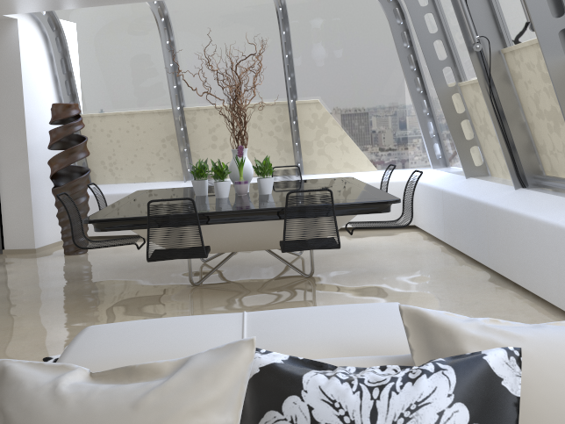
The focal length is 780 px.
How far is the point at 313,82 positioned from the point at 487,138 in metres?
2.98

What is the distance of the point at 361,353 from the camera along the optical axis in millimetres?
1869

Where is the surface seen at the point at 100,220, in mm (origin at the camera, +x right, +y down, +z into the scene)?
(-1387, 64, 5989)

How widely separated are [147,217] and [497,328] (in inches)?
168

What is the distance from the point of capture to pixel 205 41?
1011 centimetres

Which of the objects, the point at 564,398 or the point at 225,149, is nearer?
the point at 564,398

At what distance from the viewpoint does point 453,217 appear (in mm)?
7851

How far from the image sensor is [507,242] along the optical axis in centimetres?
620

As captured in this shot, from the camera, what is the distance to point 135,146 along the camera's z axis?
10795mm

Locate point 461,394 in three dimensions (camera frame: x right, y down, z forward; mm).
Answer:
(330, 335, 1444)

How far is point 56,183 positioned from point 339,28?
157 inches

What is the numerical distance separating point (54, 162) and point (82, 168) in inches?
17.5

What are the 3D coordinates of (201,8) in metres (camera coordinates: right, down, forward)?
(-1.04, -2.60, 9.86)

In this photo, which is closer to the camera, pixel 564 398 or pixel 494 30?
pixel 564 398

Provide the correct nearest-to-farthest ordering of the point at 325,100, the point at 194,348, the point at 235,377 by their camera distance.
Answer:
1. the point at 235,377
2. the point at 194,348
3. the point at 325,100

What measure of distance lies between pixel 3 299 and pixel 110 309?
4.19 ft

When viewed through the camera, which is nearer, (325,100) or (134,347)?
(134,347)

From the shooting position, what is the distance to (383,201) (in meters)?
6.06

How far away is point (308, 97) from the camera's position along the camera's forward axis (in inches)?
400

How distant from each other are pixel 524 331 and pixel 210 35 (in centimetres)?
892

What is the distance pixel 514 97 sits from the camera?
21.3ft

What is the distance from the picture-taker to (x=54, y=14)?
1016cm

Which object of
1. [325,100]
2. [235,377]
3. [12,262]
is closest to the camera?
[235,377]
